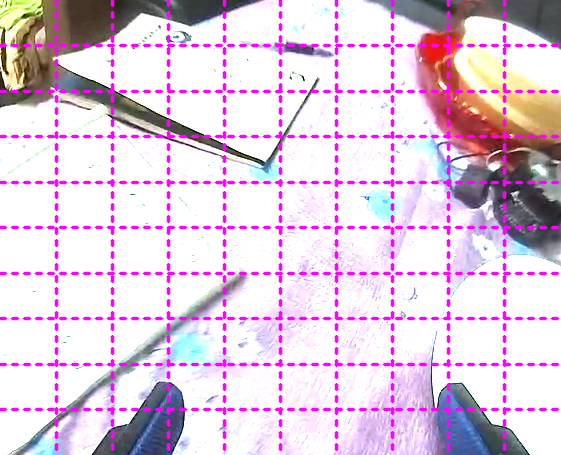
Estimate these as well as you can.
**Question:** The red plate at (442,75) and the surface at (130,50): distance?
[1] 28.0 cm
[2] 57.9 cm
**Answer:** [1]

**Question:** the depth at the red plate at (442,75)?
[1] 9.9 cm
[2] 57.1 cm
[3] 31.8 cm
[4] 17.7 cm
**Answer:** [3]

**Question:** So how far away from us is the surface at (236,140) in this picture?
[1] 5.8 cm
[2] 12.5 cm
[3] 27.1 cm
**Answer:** [3]

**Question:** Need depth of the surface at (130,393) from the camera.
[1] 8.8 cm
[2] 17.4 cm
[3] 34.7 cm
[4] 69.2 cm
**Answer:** [2]

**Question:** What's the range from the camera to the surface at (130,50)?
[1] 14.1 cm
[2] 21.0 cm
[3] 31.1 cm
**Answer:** [3]

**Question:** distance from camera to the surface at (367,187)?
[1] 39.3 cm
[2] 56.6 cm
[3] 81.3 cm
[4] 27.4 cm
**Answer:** [4]

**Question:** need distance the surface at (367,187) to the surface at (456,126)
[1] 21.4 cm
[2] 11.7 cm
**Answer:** [2]

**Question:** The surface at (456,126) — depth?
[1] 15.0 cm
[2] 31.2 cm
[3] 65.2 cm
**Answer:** [2]

